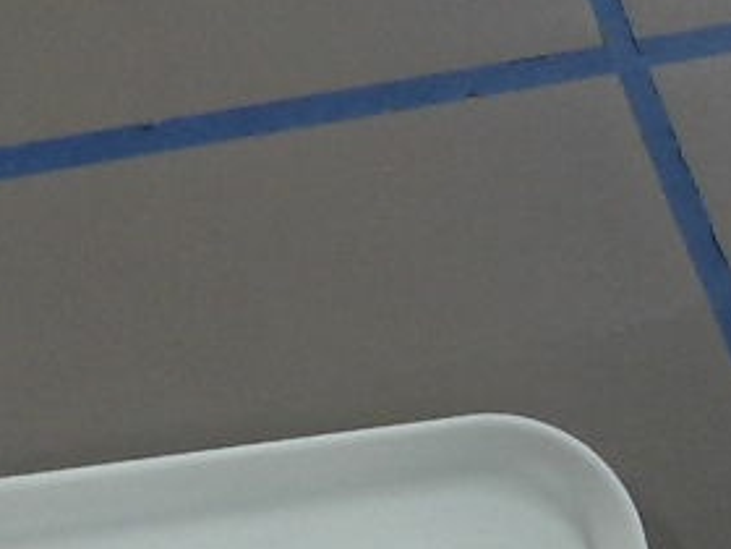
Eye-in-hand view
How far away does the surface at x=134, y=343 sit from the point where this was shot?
About 30.9 cm.
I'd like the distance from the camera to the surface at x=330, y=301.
About 31.5 cm from the camera.
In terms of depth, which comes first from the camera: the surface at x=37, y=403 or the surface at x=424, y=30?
The surface at x=37, y=403, it seems.
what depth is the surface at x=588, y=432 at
30.0 cm from the camera.
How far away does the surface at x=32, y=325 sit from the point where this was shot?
Somewhere near 31.1 cm.
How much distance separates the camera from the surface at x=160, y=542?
Roughly 28.5 cm.
